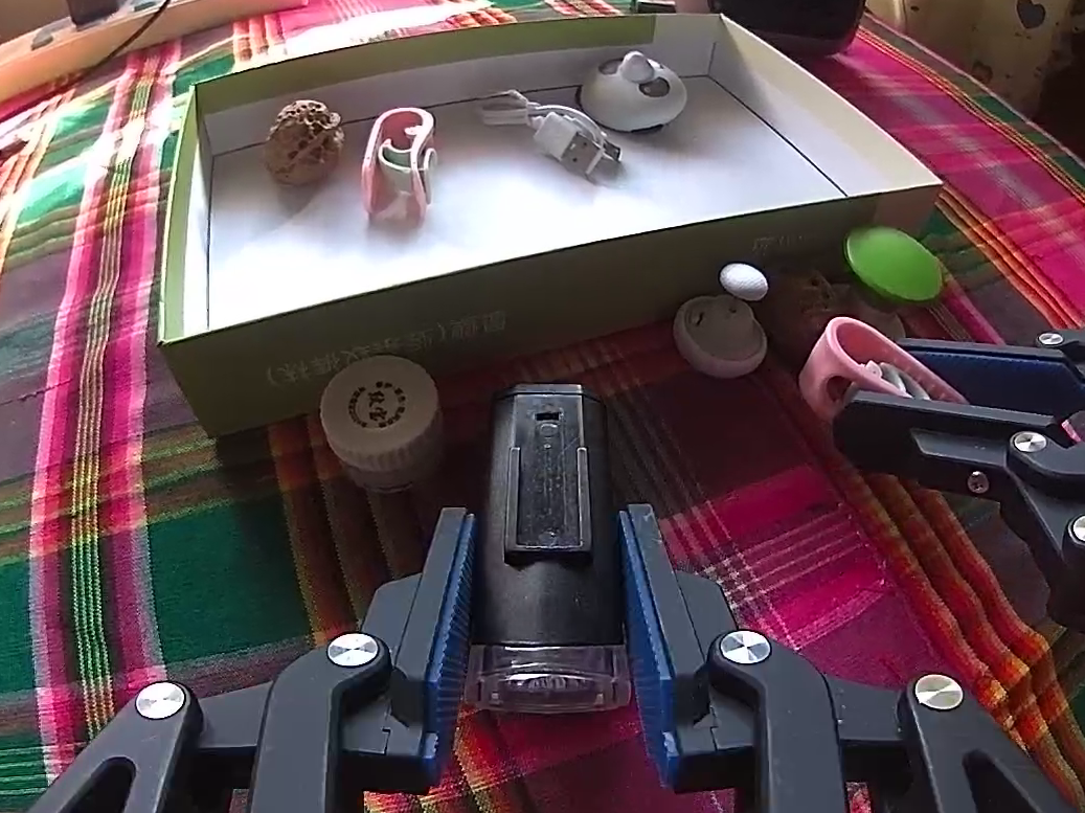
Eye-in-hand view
### If the walnut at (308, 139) slid sideways at a constant speed, which way, right or left, would get it out of the photo sooner?
Left.

### After a vertical flip (top swapped with bottom), which half of the image would the walnut be in, left or right?
Left.

